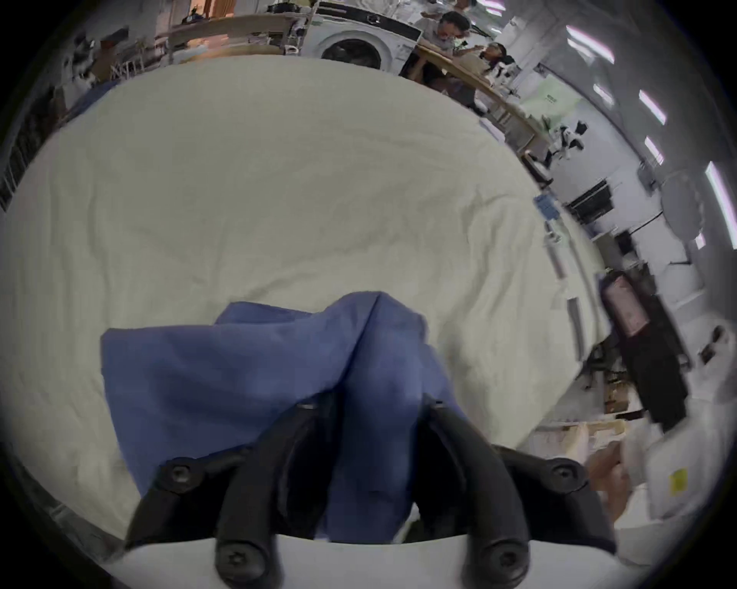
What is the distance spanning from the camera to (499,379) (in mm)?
225

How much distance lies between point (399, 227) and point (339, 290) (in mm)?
103

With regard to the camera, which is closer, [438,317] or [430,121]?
[438,317]

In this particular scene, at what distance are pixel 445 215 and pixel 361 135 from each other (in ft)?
0.571

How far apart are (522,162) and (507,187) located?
3.652 meters

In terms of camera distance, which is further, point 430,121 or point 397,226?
point 430,121

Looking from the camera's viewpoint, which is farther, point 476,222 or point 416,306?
point 476,222

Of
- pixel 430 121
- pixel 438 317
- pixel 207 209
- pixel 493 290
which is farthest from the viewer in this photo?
pixel 430 121

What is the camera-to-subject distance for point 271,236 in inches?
6.74

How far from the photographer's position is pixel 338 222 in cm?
20.2

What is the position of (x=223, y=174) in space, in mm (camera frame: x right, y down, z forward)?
(-149, -124, 169)

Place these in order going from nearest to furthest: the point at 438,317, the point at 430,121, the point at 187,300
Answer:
1. the point at 187,300
2. the point at 438,317
3. the point at 430,121

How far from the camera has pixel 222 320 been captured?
0.135 meters

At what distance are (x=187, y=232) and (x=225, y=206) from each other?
0.042 m

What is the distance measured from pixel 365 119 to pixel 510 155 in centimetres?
72.0

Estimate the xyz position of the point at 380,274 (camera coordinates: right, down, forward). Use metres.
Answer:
(0.011, -0.019, 0.202)

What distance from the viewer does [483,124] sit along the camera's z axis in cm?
67.1

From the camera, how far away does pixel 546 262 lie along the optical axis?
15.55 inches

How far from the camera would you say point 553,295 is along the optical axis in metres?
0.362

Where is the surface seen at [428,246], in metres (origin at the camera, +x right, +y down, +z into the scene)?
(0.068, -0.055, 0.239)

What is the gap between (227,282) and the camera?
14.6cm

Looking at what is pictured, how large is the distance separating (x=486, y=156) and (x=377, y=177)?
442 millimetres

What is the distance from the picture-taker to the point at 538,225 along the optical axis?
0.454 m
